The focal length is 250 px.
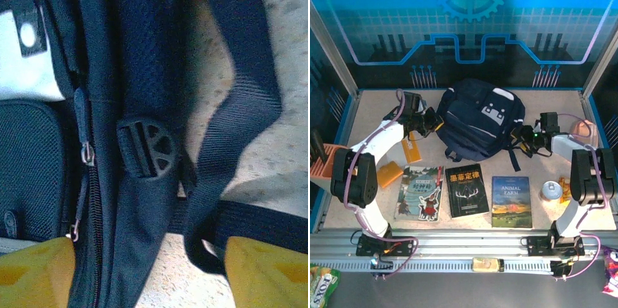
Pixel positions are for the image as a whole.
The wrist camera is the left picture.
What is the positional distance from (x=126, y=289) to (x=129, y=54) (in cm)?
14.1

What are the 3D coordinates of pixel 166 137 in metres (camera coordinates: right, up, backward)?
(0.005, 0.007, -0.111)

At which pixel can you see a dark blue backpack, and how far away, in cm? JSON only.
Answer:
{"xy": [126, 77], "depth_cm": 12.3}

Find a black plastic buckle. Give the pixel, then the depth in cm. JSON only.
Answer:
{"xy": [148, 151], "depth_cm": 11.5}

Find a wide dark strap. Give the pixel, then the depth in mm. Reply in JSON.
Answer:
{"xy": [241, 115], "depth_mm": 106}

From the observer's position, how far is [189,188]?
5.57 inches

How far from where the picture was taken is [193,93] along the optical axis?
0.132 metres

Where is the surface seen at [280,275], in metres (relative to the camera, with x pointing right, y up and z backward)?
(0.032, -0.031, -0.064)

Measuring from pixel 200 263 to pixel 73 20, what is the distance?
0.147 m

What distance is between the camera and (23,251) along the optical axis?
77mm

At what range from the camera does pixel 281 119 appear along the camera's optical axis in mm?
106

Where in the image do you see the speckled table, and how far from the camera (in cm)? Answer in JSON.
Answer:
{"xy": [305, 96], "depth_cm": 9.9}

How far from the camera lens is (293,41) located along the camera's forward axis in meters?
0.098

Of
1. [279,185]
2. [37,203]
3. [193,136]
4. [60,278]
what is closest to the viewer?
[60,278]

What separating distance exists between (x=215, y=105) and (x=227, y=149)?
25mm

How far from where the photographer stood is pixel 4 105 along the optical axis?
0.176 m

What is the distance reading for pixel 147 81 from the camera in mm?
114

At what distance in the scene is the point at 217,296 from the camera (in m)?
0.151

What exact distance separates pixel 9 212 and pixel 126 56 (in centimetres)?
13.6

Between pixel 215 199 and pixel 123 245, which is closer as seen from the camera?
pixel 215 199

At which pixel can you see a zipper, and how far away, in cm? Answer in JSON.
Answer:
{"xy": [88, 186], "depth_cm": 14.9}

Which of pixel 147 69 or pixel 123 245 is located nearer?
pixel 147 69
